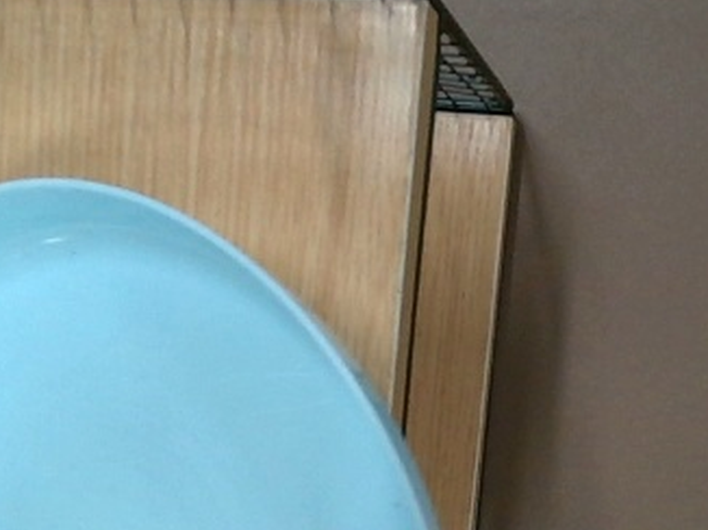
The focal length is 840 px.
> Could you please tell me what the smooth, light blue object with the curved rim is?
It looks like a plate or a similar shallow dish.
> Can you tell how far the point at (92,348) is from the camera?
Approx. 0.185 metres.
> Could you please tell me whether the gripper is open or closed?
No gripper is visible.
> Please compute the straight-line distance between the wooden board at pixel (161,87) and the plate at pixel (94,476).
Approx. 0.090 metres.
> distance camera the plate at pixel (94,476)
Approx. 0.189 metres.
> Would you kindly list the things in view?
In view are a light blue plate or dish, wooden panels, a dark mesh or grid piece, and a plain brownish surface.
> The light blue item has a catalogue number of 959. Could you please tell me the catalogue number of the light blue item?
The catalogue number of the light blue item is 959.
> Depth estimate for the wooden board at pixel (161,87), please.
Approx. 0.205 metres.
